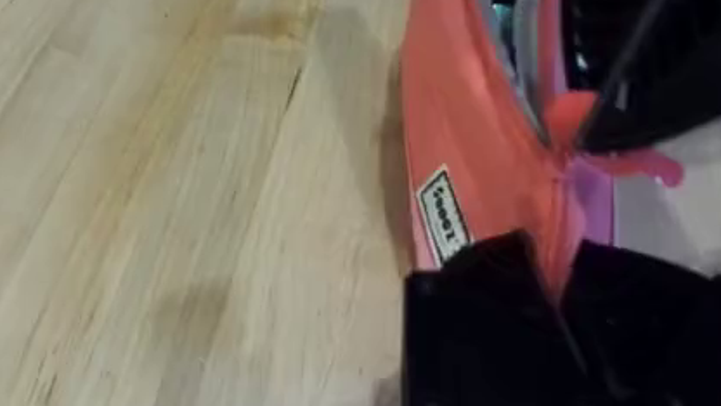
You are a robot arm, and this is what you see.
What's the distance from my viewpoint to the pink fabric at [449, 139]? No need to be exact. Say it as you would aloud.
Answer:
Twenty-two centimetres
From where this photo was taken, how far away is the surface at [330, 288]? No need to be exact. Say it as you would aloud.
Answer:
Twenty-seven centimetres
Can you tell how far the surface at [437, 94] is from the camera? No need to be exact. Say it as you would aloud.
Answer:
Twenty-two centimetres
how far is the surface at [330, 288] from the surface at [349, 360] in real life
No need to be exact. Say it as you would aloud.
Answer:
Three centimetres
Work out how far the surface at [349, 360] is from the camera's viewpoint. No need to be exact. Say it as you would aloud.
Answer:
Twenty-five centimetres
